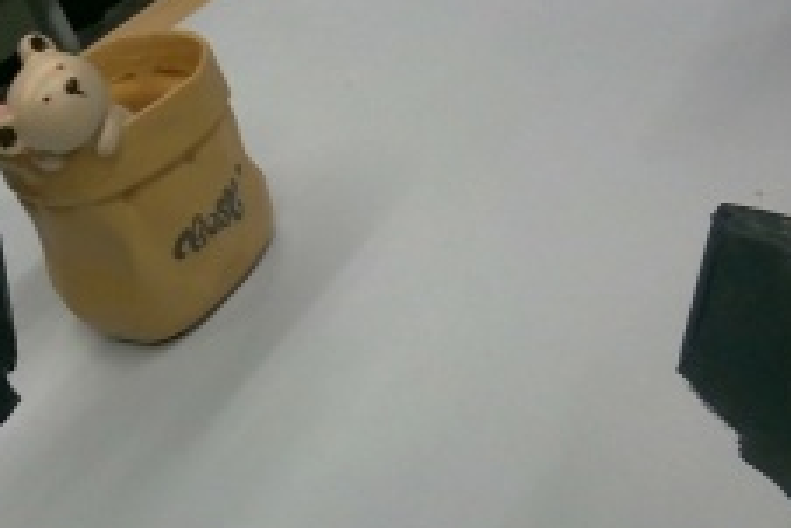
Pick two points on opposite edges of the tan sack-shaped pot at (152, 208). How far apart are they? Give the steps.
True span ≈ 7.2 cm
Edge pixels: (39, 235), (243, 143)
Span in the image = √((243 − 39)² + (235 − 143)²) = 224 px
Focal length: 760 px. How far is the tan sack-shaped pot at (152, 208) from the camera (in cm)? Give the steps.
Distance = focal length × true span / span in the image = 760 × 7.2 / 224 = 24.4 cm
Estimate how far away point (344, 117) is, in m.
0.342
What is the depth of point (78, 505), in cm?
22.0
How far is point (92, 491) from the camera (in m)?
0.222
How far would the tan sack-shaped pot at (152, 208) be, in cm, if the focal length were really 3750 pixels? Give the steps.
Distance = focal length × true span / span in the image = 3750 × 7.2 / 224 = 120.5 cm
